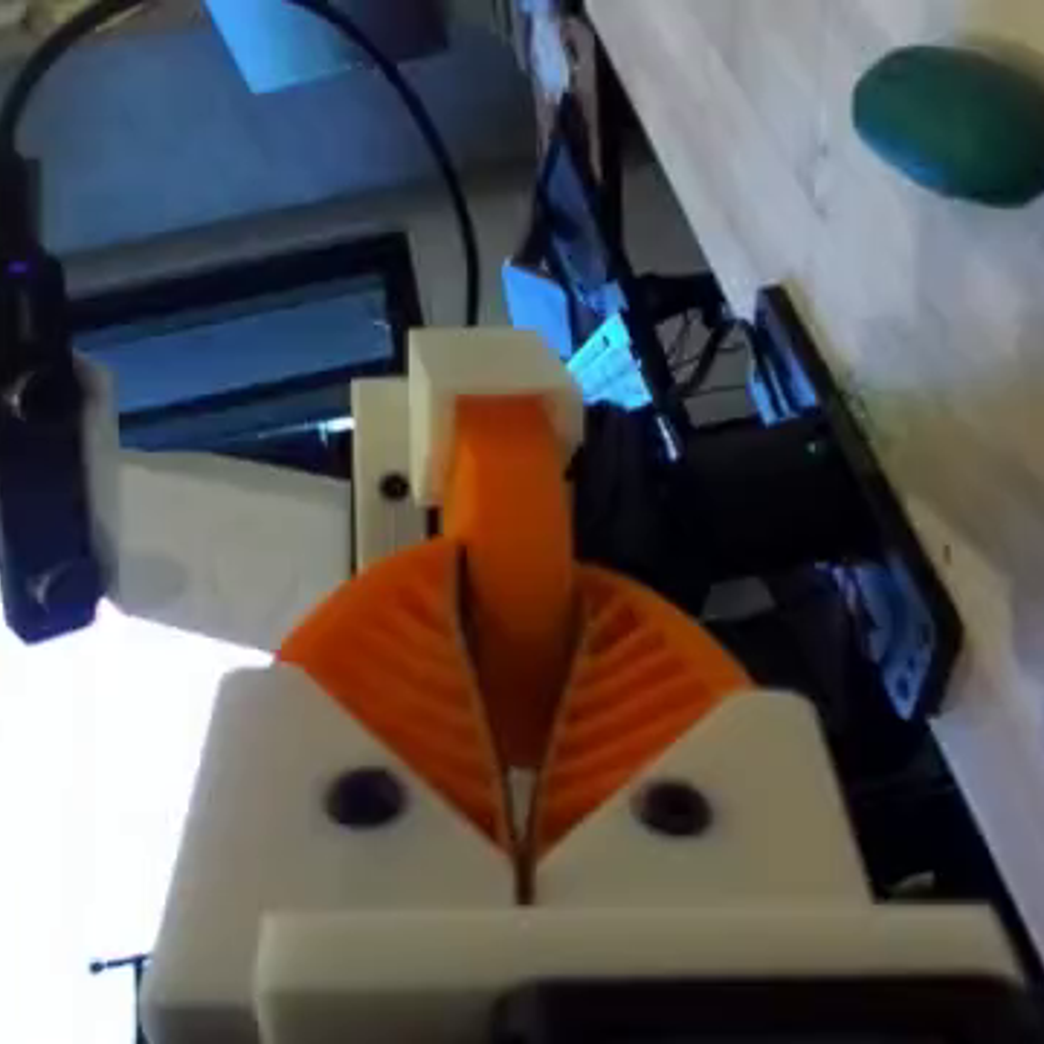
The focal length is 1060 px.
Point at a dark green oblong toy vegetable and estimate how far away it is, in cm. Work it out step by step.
Pixel: (958, 117)
Edges: (930, 185), (994, 58)
Size in pixels = sqrt((994 - 930)^2 + (185 - 58)^2) = 142 px
Actual size ≈ 3.4 cm
Distance from the camera = focal length * actual size / size in pixels = 1060 * 3.4 / 142 = 25.4 cm
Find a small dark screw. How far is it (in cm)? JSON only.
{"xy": [363, 801], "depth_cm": 13.0}
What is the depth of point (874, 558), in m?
0.431
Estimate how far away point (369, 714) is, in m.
0.146
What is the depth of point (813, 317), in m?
0.469
